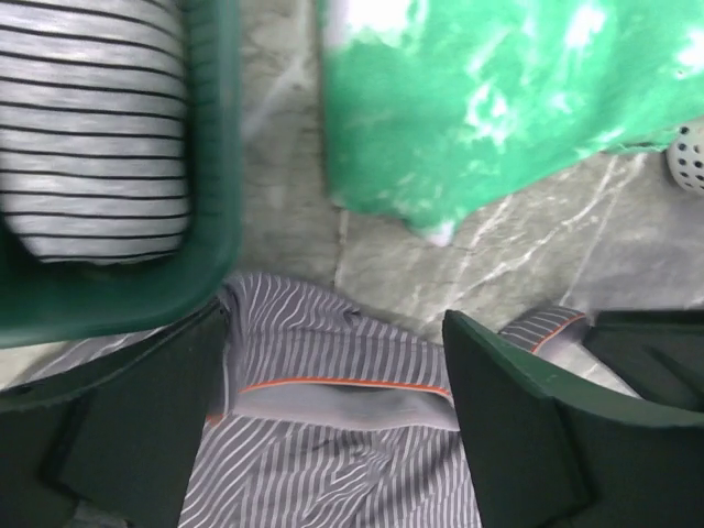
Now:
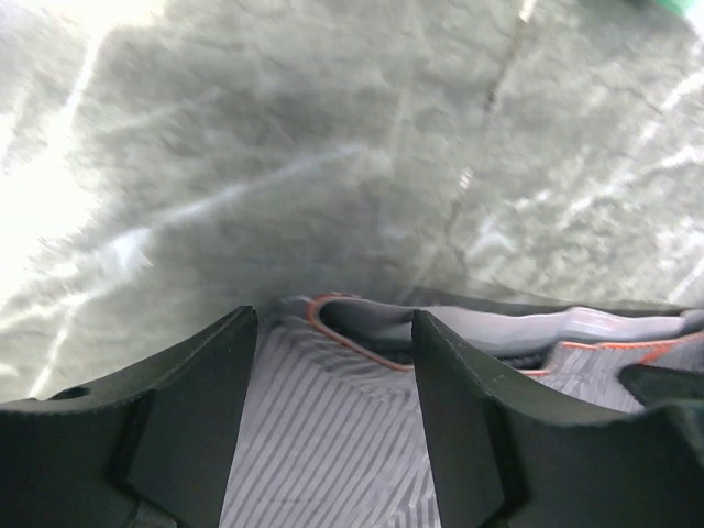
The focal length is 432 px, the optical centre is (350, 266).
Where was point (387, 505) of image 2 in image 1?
out of view
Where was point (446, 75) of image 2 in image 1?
[296, 276]
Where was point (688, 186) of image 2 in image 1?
[511, 286]
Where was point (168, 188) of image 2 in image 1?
hidden
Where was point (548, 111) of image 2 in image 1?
[380, 274]
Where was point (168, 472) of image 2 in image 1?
on the gripper
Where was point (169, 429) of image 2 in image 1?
on the gripper
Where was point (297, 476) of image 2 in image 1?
out of view
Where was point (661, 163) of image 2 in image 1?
[483, 278]
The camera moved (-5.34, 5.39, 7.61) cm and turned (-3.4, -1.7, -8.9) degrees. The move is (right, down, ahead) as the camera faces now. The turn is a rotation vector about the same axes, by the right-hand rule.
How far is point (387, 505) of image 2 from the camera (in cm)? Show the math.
Match in image 1: out of view, so can't triangulate
Estimated depth ≈ 21.6 cm
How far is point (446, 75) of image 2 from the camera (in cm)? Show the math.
Match in image 1: (296, 276)
Lens distortion: small
With the camera's turn undone = (296, 276) rotated by (3.4, 1.7, 8.9) degrees = (310, 243)
Disparity in y = 243 − 75 = 168 px
Pixels from centre = 243 − 266 = -23 px
Depth = (focal length × move down − pixels from centre × move ahead) / disparity = (432 × 5.39 − (-23) × 7.61) / 168 = (2328.48 − (-175.03)) / 168 = 2503.51 / 168 = 14.9 cm
